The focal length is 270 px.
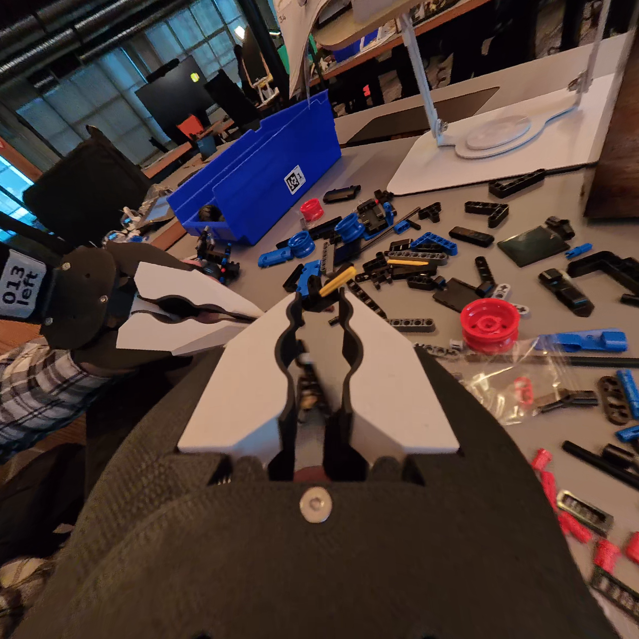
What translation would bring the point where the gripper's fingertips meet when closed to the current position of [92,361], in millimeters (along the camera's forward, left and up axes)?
(26, 152, -43)

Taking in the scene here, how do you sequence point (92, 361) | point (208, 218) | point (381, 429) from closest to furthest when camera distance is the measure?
point (381, 429), point (92, 361), point (208, 218)

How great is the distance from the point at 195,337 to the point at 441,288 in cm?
18.4

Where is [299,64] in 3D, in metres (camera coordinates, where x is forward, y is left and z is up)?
(0.326, 0.024, 0.310)

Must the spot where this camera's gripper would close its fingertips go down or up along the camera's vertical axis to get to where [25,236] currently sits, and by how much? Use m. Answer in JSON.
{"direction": "up", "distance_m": 0.470}

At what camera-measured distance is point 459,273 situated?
0.724 feet

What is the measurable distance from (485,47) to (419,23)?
1.578 feet

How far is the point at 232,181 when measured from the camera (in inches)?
15.01

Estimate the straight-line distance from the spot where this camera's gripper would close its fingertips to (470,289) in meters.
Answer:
0.12

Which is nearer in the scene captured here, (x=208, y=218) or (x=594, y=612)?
(x=594, y=612)

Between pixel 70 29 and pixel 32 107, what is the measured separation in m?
1.59

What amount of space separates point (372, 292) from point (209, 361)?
191 mm

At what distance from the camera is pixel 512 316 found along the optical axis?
0.16 metres

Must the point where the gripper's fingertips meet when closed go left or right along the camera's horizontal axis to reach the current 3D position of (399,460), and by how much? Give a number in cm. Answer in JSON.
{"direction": "right", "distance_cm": 1.8}

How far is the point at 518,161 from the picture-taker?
0.27 meters

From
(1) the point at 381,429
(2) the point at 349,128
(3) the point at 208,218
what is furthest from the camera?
(2) the point at 349,128

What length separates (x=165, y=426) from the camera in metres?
0.07

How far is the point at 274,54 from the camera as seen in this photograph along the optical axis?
87.2cm

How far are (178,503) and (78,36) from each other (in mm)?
7375

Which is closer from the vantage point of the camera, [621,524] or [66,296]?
[621,524]

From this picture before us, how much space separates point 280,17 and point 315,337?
17.37 inches

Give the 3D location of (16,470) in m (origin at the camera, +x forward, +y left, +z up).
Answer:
(1.263, 1.427, -0.712)

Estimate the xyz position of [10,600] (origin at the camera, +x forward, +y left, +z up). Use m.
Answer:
(0.198, 0.228, -0.207)

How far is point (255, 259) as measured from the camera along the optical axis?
412 mm

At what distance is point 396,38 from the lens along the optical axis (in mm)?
1423

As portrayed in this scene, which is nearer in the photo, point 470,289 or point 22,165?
point 470,289

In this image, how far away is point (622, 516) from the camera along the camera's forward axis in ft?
0.35
